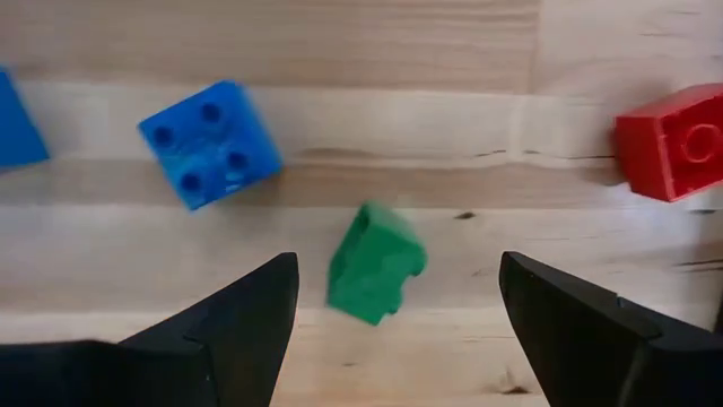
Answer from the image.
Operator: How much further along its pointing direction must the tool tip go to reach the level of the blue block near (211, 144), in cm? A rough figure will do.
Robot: 2 cm.
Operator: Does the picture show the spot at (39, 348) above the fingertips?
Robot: No.
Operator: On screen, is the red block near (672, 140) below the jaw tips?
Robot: No.
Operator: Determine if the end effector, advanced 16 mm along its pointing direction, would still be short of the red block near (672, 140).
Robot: Yes.
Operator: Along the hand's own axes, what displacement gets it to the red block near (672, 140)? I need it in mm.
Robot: Right 97 mm / up 32 mm / forward 33 mm.
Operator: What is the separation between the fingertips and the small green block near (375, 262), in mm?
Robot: 11 mm.
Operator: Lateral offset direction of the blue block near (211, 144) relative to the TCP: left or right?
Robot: Left.
